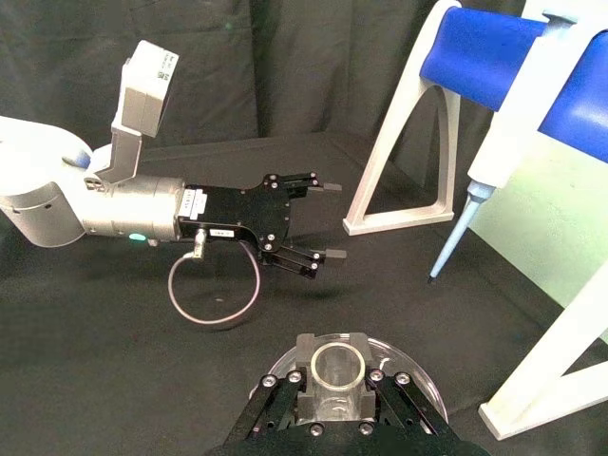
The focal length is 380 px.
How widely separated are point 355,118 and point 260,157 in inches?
9.39

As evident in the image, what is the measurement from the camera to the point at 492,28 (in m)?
0.32

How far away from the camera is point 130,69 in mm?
213

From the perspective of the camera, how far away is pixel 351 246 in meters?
0.49

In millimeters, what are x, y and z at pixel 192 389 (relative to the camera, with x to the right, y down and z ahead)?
(-94, 137, 316)

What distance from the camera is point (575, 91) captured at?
0.25m

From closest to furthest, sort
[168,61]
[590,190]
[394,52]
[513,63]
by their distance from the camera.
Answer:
[168,61], [513,63], [590,190], [394,52]

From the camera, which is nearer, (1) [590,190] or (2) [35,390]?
(2) [35,390]

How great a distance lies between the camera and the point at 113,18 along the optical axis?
577 mm

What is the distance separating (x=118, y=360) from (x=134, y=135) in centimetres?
21.1

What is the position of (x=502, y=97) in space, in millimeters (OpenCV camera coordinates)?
(164, -109, 307)

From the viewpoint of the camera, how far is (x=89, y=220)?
0.31 m

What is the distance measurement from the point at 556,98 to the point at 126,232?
349 millimetres

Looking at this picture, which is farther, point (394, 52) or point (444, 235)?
point (394, 52)

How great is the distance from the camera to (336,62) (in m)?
0.71

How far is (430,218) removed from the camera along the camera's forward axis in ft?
1.75

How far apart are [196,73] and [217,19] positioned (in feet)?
0.31

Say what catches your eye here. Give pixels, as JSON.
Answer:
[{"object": "beaker", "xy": [337, 378]}]
